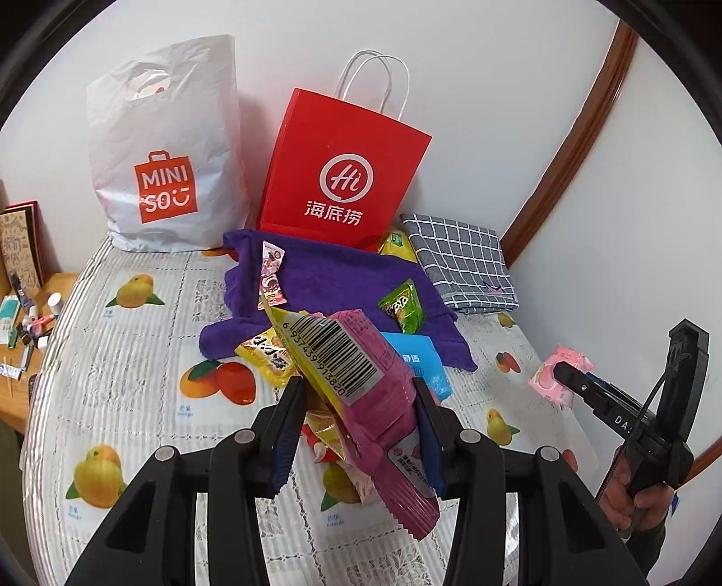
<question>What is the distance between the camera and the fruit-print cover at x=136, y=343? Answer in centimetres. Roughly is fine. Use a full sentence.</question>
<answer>The range from the camera to the fruit-print cover at x=136, y=343 is 24 centimetres.</answer>
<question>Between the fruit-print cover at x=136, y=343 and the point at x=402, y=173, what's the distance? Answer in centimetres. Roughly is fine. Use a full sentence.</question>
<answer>The Euclidean distance from the fruit-print cover at x=136, y=343 to the point at x=402, y=173 measures 45 centimetres.</answer>
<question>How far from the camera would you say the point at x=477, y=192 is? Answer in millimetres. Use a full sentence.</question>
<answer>The estimated depth of the point at x=477, y=192 from the camera is 600 millimetres.</answer>
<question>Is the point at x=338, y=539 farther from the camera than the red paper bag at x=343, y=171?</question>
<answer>No.</answer>
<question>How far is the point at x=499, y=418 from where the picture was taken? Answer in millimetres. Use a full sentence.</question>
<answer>Looking through the camera, the point at x=499, y=418 is about 365 millimetres away.</answer>
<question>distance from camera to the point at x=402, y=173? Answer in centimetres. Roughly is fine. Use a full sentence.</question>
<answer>The point at x=402, y=173 lies at roughly 41 centimetres from the camera.</answer>
